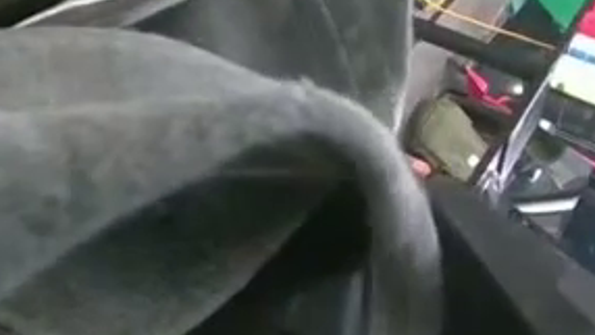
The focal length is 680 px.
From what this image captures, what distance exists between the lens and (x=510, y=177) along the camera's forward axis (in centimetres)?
193.1

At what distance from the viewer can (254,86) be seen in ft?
0.273

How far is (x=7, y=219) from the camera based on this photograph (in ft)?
0.245

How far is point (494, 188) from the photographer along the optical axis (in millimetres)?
1804

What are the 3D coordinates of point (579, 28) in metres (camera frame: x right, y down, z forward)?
(0.891, -0.439, 2.063)

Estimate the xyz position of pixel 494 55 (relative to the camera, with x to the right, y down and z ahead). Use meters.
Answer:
(0.744, -0.424, 2.494)

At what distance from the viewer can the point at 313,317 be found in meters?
0.064

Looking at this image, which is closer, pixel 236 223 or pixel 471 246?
pixel 471 246

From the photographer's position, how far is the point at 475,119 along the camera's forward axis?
370.7 cm

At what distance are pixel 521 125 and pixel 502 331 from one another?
1849mm

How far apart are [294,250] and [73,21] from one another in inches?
1.79

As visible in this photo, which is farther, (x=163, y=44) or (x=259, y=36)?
(x=259, y=36)

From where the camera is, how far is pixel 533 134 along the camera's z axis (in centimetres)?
201.3

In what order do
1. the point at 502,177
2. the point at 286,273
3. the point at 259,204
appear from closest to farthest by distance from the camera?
the point at 286,273
the point at 259,204
the point at 502,177

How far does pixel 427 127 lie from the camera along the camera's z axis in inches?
140.43

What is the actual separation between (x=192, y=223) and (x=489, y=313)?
45 mm

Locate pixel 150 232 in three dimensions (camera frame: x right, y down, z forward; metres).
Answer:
(-0.021, 0.009, 0.101)

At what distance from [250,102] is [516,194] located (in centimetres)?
214.2

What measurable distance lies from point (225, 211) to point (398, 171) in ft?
0.093

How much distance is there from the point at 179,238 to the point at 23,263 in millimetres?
28

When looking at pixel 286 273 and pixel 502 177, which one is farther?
pixel 502 177

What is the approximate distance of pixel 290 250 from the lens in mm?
78

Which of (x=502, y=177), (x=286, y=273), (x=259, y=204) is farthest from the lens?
(x=502, y=177)
